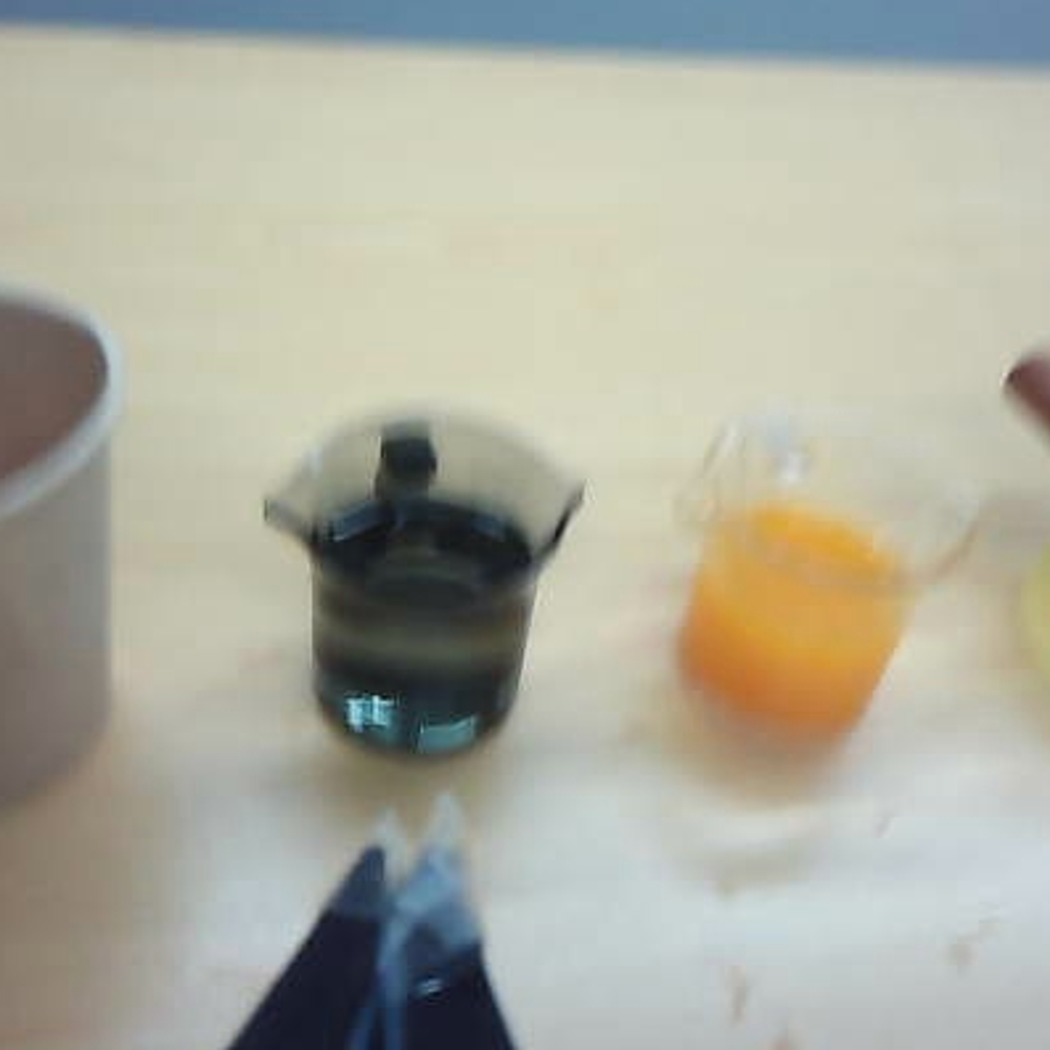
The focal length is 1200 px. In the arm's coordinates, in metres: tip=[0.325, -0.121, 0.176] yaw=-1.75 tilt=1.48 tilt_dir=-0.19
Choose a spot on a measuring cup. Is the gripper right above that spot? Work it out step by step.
Measuring cup: pixel (419, 588)
Going straight down, the gripper lands: below the picture
Offset right in the picture: about -0.006 m
Offset up in the picture: about 0.127 m
Picture right, in the arm's axes = (cos(yaw), sin(yaw)) = (cos(-1.75), sin(-1.75)) = (-0.178, -0.984)
Picture up, in the arm's axes = (-sin(yaw), cos(yaw)) = (0.984, -0.178)
Move = offset right * picture right + offset up * picture up = -0.006 * (-0.178, -0.984) + 0.127 * (0.984, -0.178) = (0.126, -0.017) m
Target = tip + move = (0.325, -0.121) + (0.126, -0.017) = (0.451, -0.138) m
Length of the move = sqrt(0.126^2 + (-0.017)^2) = 0.127 m
Lined up (within 0.02 m)? 0.127 >= 0.02, so no
